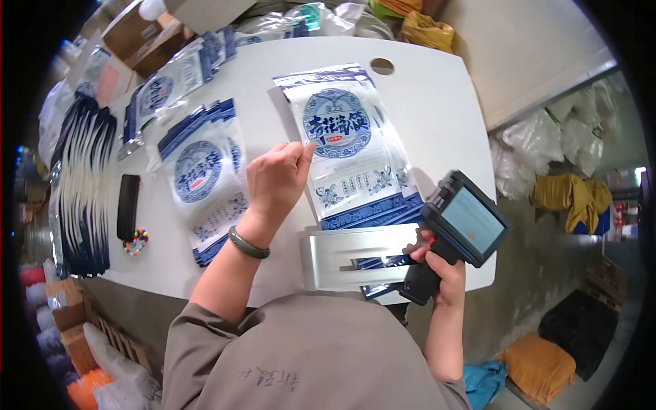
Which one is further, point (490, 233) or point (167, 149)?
point (167, 149)

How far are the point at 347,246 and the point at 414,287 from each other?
13.9cm

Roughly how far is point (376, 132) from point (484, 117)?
3.177 ft

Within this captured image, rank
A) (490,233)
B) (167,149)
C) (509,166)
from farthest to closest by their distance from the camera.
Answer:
1. (509,166)
2. (167,149)
3. (490,233)

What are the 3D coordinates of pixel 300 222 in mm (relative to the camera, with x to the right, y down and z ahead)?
(-58, 9, 369)

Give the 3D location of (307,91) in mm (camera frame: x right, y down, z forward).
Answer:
(-40, -192, 279)

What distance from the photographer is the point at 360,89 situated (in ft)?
1.080

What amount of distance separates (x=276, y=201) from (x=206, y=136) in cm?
24.2

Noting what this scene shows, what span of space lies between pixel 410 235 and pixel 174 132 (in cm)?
55.1

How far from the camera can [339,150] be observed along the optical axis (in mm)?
328

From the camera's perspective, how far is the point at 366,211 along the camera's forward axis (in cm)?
34.5

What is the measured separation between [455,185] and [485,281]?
27.7cm

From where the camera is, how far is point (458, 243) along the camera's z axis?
0.274 m

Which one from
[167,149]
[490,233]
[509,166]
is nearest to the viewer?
[490,233]

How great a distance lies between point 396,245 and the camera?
379 mm

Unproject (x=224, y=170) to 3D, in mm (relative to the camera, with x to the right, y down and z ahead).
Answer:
(-202, -86, 344)

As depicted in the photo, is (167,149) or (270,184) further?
(167,149)

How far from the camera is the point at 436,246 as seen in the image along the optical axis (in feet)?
0.964

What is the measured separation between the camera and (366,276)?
0.342 metres

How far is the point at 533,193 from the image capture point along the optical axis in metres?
0.990

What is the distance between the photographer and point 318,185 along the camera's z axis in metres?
0.326

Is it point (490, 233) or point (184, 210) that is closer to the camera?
point (490, 233)

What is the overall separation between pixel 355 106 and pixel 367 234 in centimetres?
23.3
